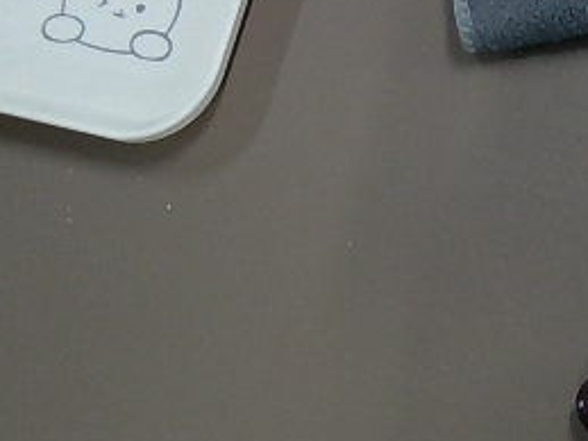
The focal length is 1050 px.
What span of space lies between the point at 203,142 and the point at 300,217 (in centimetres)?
5.2

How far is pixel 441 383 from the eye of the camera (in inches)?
13.94

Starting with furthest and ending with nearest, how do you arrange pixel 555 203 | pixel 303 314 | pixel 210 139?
1. pixel 210 139
2. pixel 303 314
3. pixel 555 203

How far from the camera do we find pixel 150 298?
40.3cm

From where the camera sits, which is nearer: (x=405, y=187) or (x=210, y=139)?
(x=405, y=187)

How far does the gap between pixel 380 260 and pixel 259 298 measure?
4.7 centimetres

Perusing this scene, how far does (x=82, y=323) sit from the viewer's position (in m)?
0.41

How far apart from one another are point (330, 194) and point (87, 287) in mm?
101

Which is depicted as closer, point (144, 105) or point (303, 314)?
point (303, 314)

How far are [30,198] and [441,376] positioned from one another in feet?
0.60

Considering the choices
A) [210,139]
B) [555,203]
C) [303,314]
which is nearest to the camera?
[555,203]

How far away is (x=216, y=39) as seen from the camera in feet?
1.37

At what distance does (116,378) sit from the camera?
15.75 inches

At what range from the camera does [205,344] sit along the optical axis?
1.281 feet

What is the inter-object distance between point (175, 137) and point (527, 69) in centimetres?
13.8

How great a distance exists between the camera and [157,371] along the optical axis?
1.294ft

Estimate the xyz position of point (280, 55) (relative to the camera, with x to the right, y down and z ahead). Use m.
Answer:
(-0.005, -0.063, 0.409)

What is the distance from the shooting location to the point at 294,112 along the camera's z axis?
401 millimetres

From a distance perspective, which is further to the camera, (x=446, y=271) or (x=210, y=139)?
(x=210, y=139)

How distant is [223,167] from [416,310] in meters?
0.10

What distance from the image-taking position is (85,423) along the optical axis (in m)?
0.40

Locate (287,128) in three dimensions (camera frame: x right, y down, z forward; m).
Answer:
(-0.002, -0.034, 0.400)

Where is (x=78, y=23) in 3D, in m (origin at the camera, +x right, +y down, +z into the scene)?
(-0.085, -0.078, 0.444)
